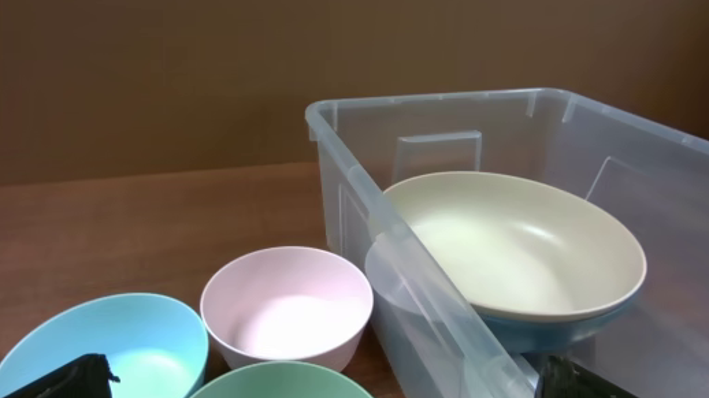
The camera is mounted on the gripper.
Is the light blue bowl at (141, 328) on the left-hand side of the gripper?
Answer:
Yes
The camera is staying still. Which way should the container at (674, 183) move so it's centred from side to side in the photo?
Answer:
Left
Horizontally in the photo, is the path from the pale pink cup to the light blue bowl at (141, 328) to the right or to the left?
Answer:
Left
To put the container at (674, 183) at the pale pink cup, which way in the frame must it move? Answer with up or down.
Answer:
Down
